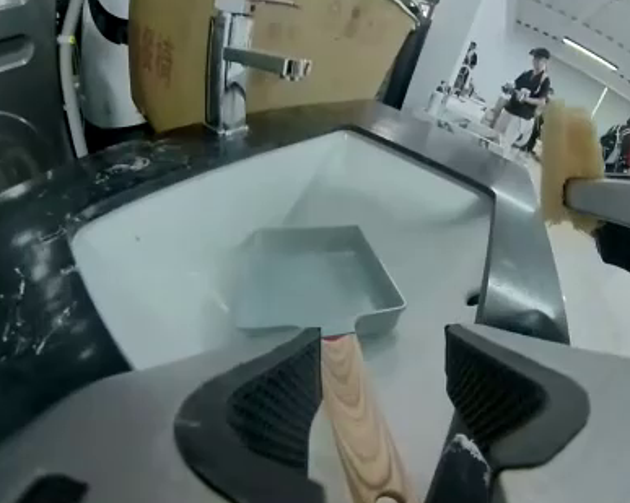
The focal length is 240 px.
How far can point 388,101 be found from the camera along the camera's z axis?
1371 mm

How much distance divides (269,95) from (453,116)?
1.24m

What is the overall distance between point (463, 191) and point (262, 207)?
321mm

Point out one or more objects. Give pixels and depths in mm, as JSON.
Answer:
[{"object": "pan", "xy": [305, 280], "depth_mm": 335}]

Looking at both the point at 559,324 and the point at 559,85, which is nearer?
the point at 559,324

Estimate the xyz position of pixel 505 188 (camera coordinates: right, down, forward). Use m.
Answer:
(0.329, -0.105, 0.334)

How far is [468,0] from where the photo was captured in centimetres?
77.4

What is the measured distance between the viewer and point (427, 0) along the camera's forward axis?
2493mm

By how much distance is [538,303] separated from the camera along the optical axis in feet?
0.54

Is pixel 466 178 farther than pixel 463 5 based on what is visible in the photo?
No

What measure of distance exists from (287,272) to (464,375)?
0.29m

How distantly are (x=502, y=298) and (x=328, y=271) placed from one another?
0.742 ft

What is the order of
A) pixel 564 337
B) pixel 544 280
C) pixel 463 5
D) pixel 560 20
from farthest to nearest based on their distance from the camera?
1. pixel 560 20
2. pixel 463 5
3. pixel 544 280
4. pixel 564 337

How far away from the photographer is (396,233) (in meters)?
0.36

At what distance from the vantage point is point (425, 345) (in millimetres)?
234

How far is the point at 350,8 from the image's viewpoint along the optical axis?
0.33 m

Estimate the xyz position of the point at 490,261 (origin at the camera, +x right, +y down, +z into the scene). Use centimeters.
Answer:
(16.9, 1.5, 20.1)

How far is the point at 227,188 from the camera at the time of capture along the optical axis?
30.9cm
